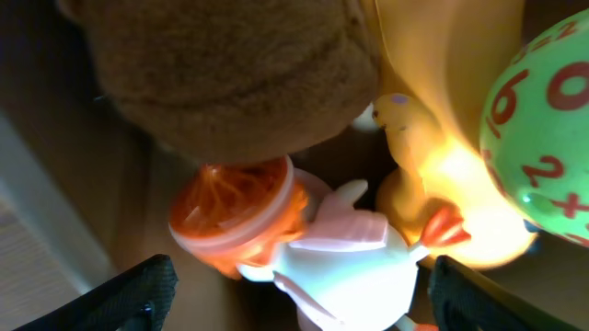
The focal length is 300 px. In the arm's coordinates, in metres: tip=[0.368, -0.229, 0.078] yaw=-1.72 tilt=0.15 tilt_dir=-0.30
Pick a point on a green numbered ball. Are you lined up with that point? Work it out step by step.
Green numbered ball: at (535, 120)
Where the gripper would land: (292, 236)
Error right in the picture ≈ 0.053 m
Error up in the picture ≈ 0.050 m
Picture right, in the arm's axes = (cos(yaw), sin(yaw)) = (cos(-1.72), sin(-1.72)) = (-0.149, -0.989)
Picture up, in the arm's axes = (-sin(yaw), cos(yaw)) = (0.989, -0.149)
Move = error right × picture right + error up × picture up = 0.053 × (-0.149, -0.989) + 0.050 × (0.989, -0.149) = (0.042, -0.060) m
Goal = tip + move = (0.368, -0.229) + (0.042, -0.060) = (0.410, -0.289) m
Distance to move = √(0.042² + (-0.060)²) = 0.073 m
Lined up (within 0.02 m)? 0.073 ≥ 0.02, so no
